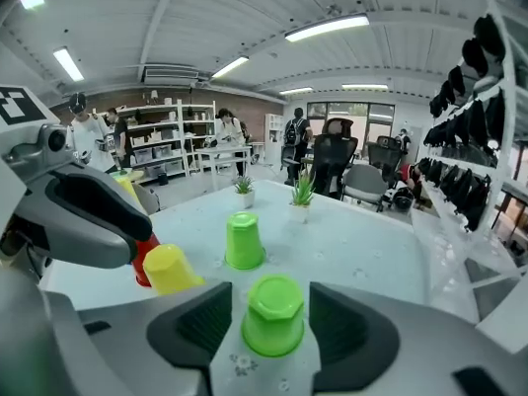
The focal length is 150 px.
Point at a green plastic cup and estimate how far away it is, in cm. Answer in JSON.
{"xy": [245, 252], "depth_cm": 22.2}
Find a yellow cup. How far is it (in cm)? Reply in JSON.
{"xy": [170, 275], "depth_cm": 13.6}
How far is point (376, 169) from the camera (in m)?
1.18
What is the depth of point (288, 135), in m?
2.74
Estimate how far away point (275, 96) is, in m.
4.92
